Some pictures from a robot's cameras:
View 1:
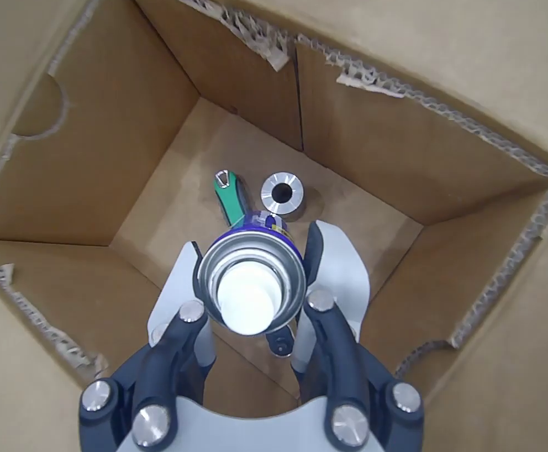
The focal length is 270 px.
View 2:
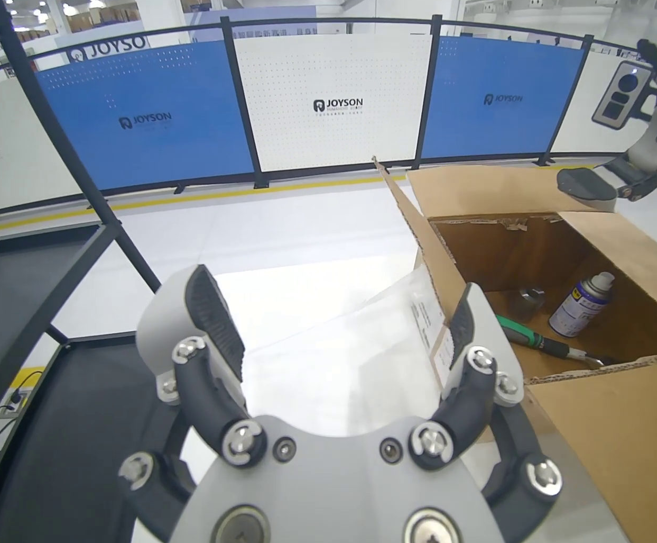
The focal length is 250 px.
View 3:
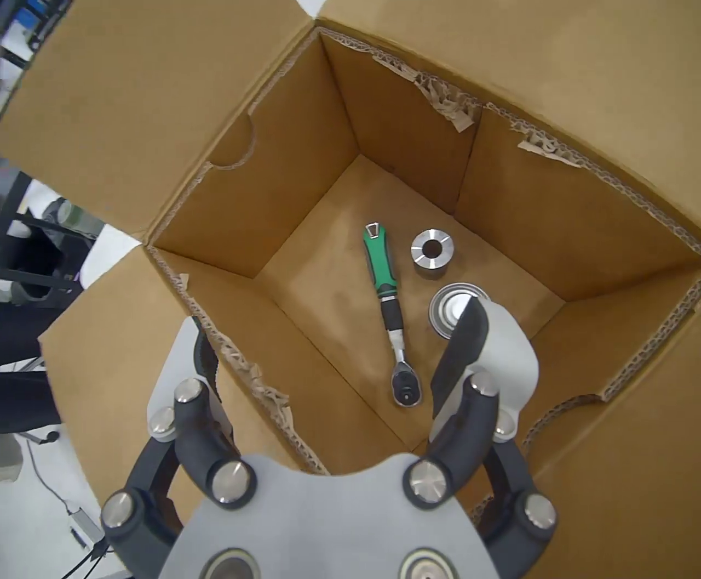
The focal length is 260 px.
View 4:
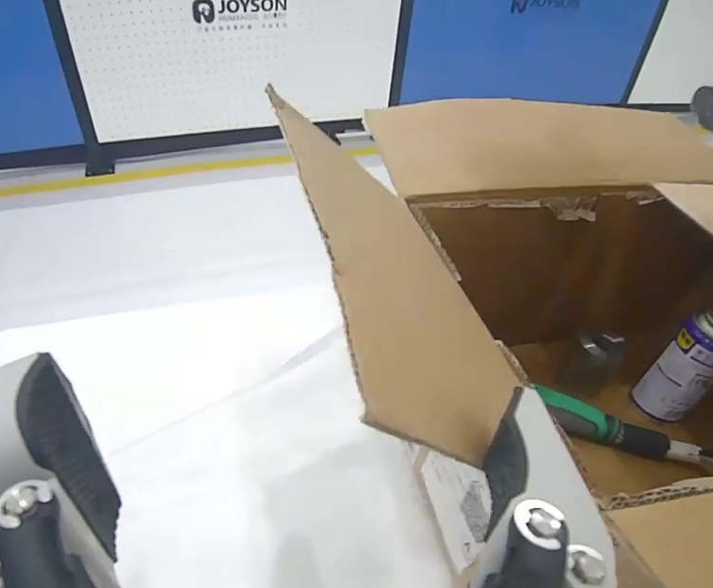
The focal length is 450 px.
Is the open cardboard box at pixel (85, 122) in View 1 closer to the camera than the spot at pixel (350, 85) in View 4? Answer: Yes.
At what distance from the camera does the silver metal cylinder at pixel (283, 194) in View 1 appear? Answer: 9.9 in.
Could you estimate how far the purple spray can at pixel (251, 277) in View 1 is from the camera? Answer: 3.4 in.
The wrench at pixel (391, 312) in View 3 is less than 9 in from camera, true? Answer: No.
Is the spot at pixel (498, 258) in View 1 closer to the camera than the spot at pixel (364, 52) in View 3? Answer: Yes.
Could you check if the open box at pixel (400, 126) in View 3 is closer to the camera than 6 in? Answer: No.
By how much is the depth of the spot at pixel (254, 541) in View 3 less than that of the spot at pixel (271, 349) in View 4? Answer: 14.8 in.
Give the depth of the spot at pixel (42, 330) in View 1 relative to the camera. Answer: 6.1 in.
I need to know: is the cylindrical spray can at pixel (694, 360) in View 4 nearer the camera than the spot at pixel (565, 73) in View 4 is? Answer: Yes.
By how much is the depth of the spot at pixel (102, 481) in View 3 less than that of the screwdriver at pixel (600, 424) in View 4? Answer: 7.9 in.
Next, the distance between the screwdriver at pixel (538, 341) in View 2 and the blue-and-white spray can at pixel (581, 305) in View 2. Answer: 2.9 in.
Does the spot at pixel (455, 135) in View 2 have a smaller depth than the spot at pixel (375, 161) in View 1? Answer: No.
